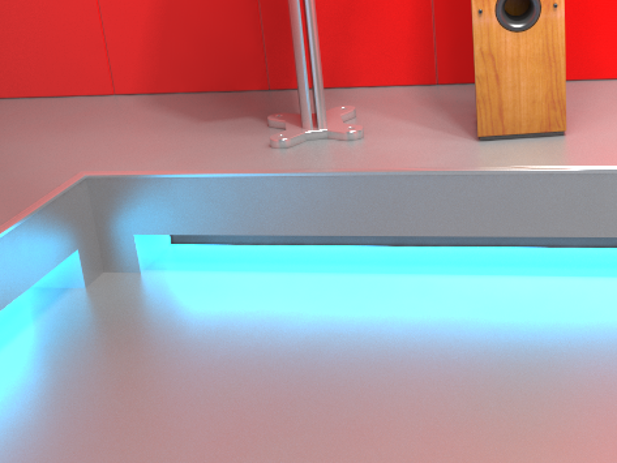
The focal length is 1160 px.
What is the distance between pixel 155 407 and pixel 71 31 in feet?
5.63

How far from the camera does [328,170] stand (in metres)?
2.61

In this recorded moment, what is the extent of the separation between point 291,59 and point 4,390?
1.45m

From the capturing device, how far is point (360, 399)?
2.11 metres

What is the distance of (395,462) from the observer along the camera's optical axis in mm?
1894

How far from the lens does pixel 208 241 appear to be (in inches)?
118

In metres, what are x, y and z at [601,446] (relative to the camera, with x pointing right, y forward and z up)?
(0.48, 1.87, -0.35)

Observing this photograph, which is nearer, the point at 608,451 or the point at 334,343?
the point at 608,451

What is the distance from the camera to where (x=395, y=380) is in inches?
85.4

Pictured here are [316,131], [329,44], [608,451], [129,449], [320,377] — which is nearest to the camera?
[608,451]

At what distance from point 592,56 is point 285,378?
1.42m

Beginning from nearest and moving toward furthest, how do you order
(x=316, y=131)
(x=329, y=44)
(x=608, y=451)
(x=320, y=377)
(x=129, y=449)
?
(x=608, y=451) → (x=129, y=449) → (x=320, y=377) → (x=316, y=131) → (x=329, y=44)

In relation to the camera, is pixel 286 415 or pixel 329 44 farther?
pixel 329 44

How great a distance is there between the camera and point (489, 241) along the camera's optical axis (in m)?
2.76

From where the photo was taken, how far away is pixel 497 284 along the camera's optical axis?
2541 mm

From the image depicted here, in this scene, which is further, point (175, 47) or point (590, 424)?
point (175, 47)

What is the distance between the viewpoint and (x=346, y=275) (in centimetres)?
268

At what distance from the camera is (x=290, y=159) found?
2.73 meters

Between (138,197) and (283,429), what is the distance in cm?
92

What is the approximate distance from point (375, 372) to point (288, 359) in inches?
7.5

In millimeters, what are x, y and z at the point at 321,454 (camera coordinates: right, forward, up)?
(22, 1942, -378)

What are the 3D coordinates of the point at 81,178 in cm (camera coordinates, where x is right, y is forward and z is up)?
(-54, 277, 12)

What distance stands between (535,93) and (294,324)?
2.54ft
